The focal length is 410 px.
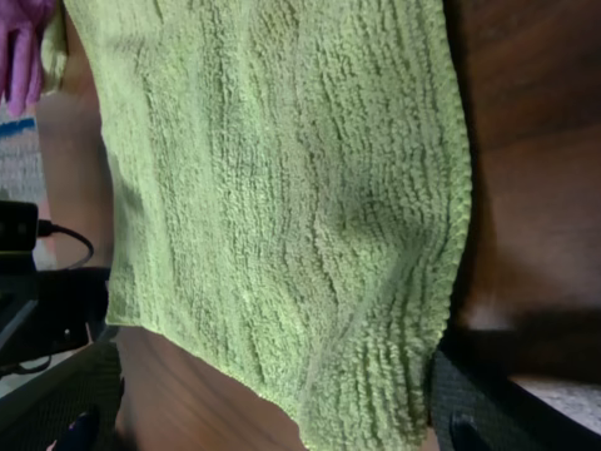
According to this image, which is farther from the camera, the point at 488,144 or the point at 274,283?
the point at 274,283

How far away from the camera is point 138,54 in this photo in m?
0.22

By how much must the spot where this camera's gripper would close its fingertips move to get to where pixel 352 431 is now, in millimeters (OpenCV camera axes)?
(19, 15, 4)

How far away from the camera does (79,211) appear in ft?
1.71

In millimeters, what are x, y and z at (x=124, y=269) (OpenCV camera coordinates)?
(-134, 34, 299)

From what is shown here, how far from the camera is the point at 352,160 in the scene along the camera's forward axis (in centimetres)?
10.9

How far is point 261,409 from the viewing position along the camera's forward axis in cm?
17.4

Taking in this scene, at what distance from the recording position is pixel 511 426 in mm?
66

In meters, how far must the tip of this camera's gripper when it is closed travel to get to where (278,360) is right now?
0.06

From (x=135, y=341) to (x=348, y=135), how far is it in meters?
0.31

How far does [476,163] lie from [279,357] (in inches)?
3.81

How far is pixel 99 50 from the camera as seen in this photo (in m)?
0.28

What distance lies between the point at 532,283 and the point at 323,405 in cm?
5.7

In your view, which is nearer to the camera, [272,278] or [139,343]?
[272,278]

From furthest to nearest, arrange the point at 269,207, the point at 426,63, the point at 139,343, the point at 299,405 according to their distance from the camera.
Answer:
the point at 139,343
the point at 269,207
the point at 299,405
the point at 426,63

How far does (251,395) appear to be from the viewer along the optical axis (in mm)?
180

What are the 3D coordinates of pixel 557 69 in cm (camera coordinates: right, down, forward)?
(4.3, -2.6, 7.1)

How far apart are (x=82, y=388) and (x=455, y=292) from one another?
7.9cm

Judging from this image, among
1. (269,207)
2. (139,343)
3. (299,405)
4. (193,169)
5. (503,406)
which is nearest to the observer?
(503,406)

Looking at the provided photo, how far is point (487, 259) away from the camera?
8.5cm

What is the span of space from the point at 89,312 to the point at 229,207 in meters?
0.23

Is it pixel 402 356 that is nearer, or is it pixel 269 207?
pixel 402 356

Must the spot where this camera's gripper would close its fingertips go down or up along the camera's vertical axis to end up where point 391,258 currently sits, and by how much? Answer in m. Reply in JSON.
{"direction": "up", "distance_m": 0.026}

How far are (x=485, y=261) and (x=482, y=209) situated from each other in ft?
0.04

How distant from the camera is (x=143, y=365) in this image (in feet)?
1.10

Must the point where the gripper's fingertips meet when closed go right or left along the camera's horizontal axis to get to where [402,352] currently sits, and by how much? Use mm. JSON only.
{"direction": "right", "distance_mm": 29}

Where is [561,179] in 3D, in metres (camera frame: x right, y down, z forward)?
(0.045, -0.008, 0.072)
